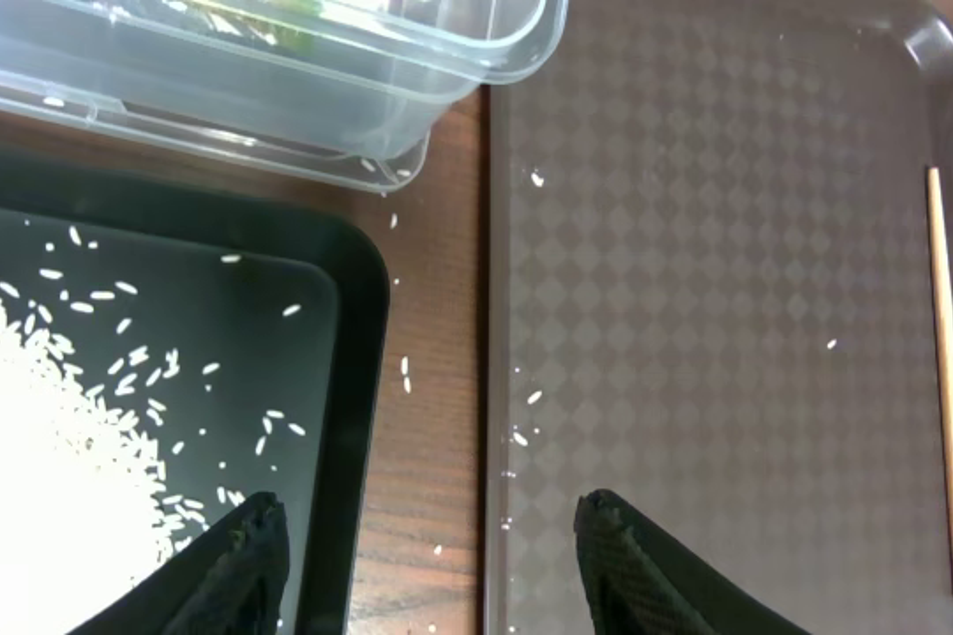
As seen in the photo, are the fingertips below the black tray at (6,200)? yes
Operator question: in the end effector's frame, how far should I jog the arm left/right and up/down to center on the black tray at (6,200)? 13.9 centimetres to the left / 2.5 centimetres up
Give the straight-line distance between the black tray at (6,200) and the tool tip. ~18.3 centimetres
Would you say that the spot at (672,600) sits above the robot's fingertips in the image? no
